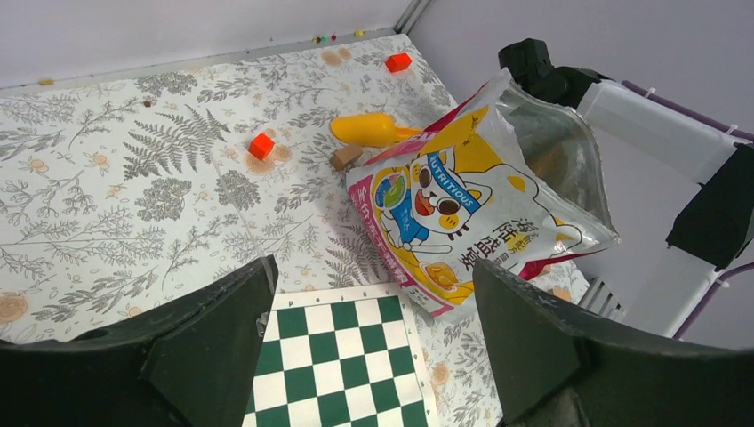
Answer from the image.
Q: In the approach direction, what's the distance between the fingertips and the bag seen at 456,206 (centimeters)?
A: For the fingertips to be even with the bag seen at 456,206, the arm must advance 20.8 cm.
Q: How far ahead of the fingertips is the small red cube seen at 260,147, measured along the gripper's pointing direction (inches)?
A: Along the gripper's pointing direction, the small red cube seen at 260,147 lies ahead of the fingertips by 13.7 in.
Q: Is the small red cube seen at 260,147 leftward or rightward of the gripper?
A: To center on the small red cube seen at 260,147, the arm must translate left.
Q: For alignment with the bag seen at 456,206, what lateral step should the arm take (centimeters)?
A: The lateral shift required before the jaws line up with the bag seen at 456,206 is 9.0 cm to the right.
